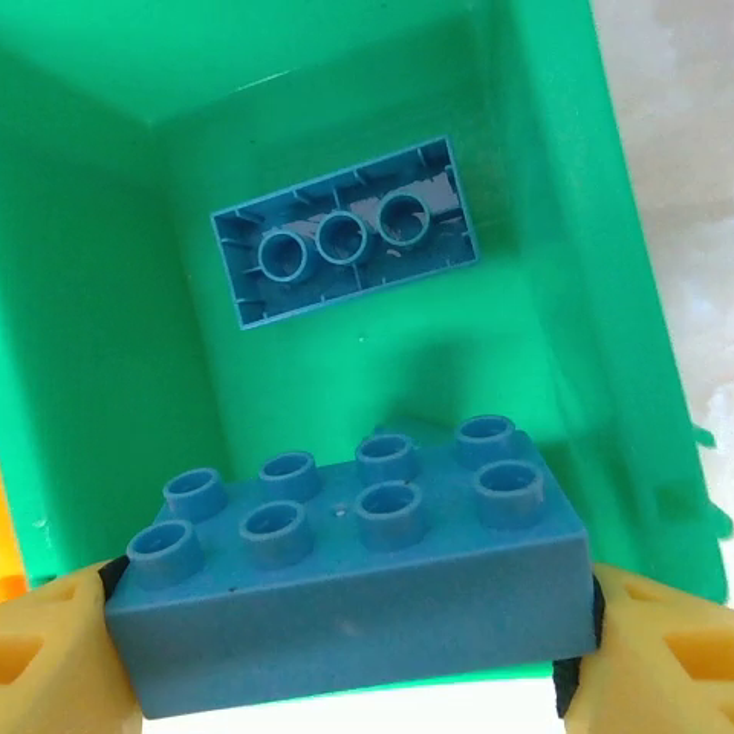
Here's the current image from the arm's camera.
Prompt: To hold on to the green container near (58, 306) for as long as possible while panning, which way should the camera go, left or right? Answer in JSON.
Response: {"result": "left"}

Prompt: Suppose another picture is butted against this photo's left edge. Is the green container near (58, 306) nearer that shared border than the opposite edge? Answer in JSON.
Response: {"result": "yes"}

